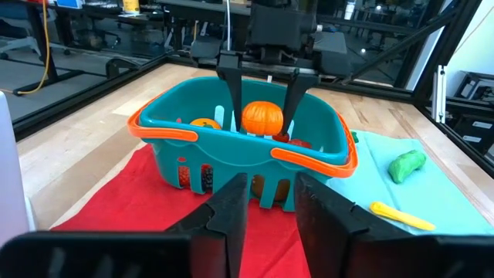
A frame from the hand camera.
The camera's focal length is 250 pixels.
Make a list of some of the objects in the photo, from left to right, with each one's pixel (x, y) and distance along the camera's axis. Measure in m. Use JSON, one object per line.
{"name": "white plastic container", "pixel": [16, 218], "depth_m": 0.181}
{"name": "red cloth", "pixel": [137, 198], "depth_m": 0.278}
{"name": "red toy fruit", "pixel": [184, 172], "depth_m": 0.275}
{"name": "orange toy fruit", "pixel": [204, 122], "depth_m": 0.345}
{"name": "teal plastic basket", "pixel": [208, 142], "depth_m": 0.230}
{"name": "orange toy fruit", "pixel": [281, 194], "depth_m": 0.269}
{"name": "yellow plastic utensil", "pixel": [378, 208], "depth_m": 0.302}
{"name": "green toy pepper", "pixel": [404, 164], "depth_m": 0.371}
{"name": "light blue cloth", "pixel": [428, 194], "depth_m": 0.351}

